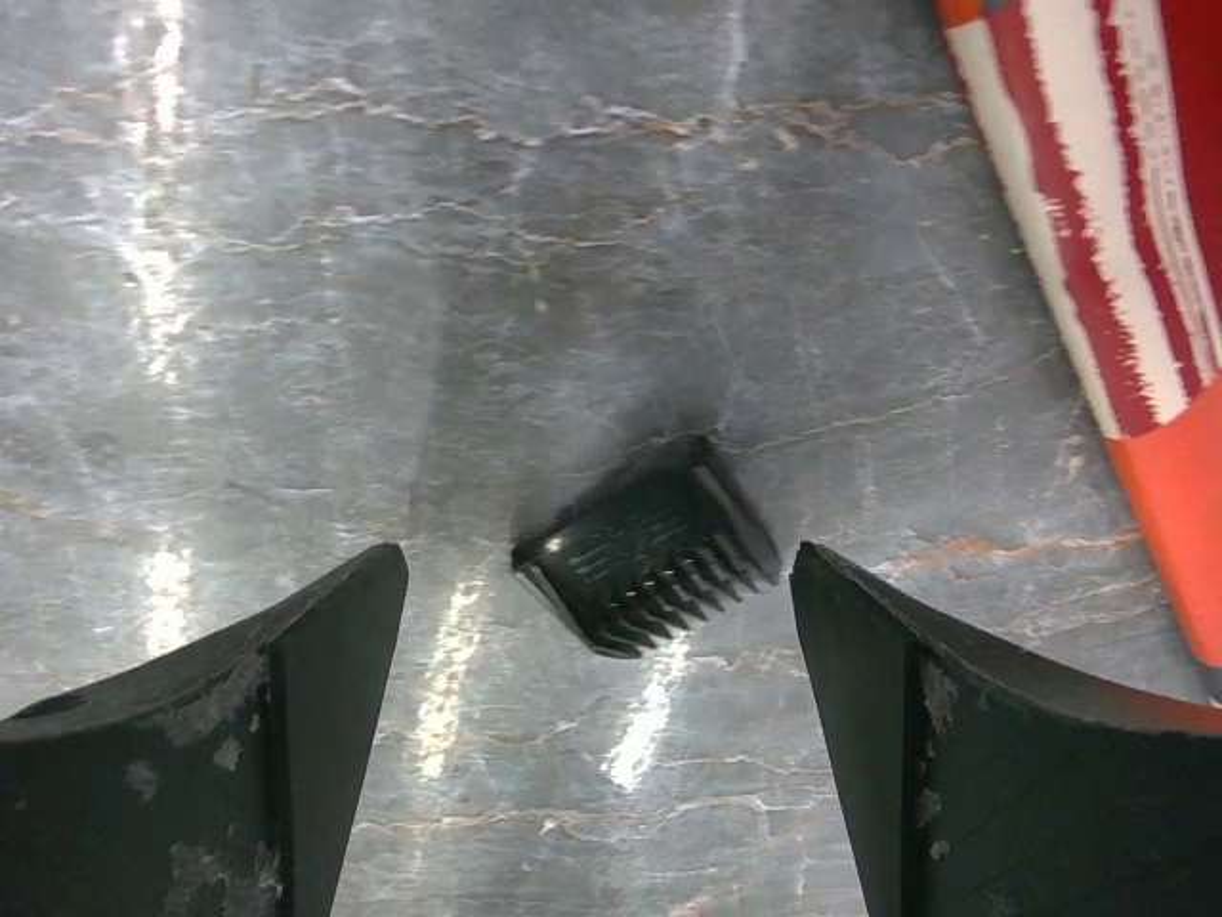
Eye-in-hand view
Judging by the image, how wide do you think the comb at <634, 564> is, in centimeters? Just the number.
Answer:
4.7
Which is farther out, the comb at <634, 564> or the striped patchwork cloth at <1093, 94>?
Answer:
comb
